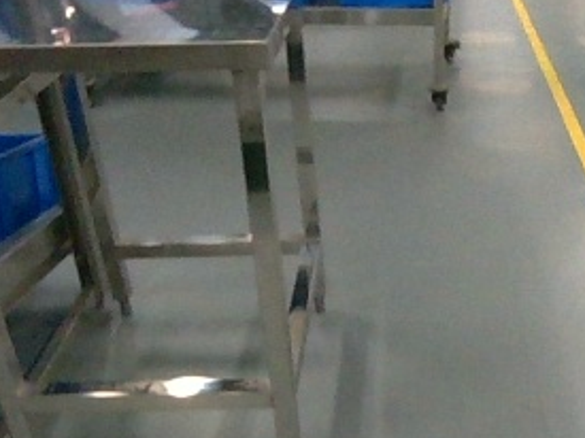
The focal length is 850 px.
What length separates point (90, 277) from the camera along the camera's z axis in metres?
2.10

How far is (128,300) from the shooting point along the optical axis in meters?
2.13

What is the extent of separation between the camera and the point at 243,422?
170.0 centimetres

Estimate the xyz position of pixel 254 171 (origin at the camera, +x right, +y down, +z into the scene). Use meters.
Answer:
(-0.051, -0.066, 1.277)

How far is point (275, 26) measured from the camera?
1285 mm

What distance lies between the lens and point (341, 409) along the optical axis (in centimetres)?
171.5

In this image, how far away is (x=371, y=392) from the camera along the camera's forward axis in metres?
1.75

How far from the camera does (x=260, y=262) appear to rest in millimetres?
1360

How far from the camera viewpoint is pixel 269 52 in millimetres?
1206

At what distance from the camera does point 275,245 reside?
1354 mm
